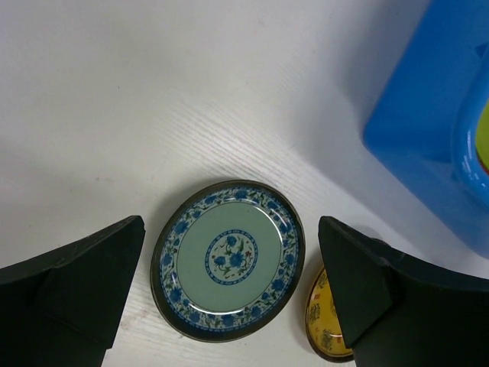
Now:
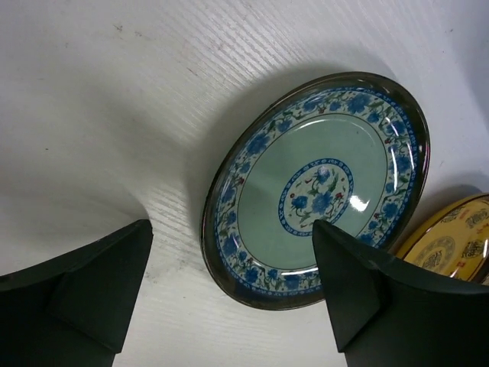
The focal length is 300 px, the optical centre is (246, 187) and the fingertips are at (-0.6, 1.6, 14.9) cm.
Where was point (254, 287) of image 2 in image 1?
[198, 325]
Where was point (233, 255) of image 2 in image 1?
[178, 302]
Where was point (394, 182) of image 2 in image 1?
[286, 239]
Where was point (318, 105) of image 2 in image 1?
[215, 200]
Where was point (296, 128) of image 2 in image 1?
[205, 214]
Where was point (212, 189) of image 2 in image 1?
[154, 256]
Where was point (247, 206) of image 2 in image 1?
[183, 267]
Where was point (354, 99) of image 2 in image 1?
[237, 193]
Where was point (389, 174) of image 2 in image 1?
[281, 234]
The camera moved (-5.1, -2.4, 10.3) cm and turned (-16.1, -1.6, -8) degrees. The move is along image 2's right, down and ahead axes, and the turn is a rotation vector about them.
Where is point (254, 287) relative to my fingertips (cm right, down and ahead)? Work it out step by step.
In image 1: (198, 325)
Lens distortion: small
Without the rotation = (198, 325) rotated by (16.1, 1.6, 8) degrees = (198, 226)
Parallax in y = 226 − 287 = -61 px
Pixels from centre = 226 − 187 = 39 px
Depth = (focal length × move down − pixels from centre × move ahead) ÷ parallax = (300 × (-2.4) − 39 × 10.3) ÷ (-61) = (-720 − 401.7) ÷ (-61) = -1121.7 ÷ (-61) = 18.4 cm
Right of the camera = (x − centre x) × depth ÷ focal length = (254 − 246) × 18.4 ÷ 300 = 0.5 cm
Down from the camera = (y − centre y) × depth ÷ focal length = (287 − 187) × 18.4 ÷ 300 = 6.1 cm
From the fingertips = (right, down, depth) − fingertips = (0.5, 6.1, 18.4) − (-0.6, 1.6, 14.9) = (1.1, 4.5, 3.5) cm
Between the fingers? no
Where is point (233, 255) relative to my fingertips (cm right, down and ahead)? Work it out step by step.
In image 1: (178, 302)
Lens distortion: small
Without the rotation = (178, 302) rotated by (16.1, 1.6, 8) degrees = (182, 203)
Parallax in y = 203 − 255 = -52 px
Pixels from centre = 203 − 187 = 16 px
Depth = (focal length × move down − pixels from centre × move ahead) ÷ parallax = (300 × (-2.4) − 16 × 10.3) ÷ (-52) = (-720 − 164.8) ÷ (-52) = -884.8 ÷ (-52) = 17.0 cm
Right of the camera = (x − centre x) × depth ÷ focal length = (233 − 246) × 17.0 ÷ 300 = -0.7 cm
Down from the camera = (y − centre y) × depth ÷ focal length = (255 − 187) × 17.0 ÷ 300 = 3.9 cm
From the fingertips = (right, down, depth) − fingertips = (-0.7, 3.9, 17.0) − (-0.6, 1.6, 14.9) = (-0.1, 2.3, 2.1) cm
Between the fingers? no
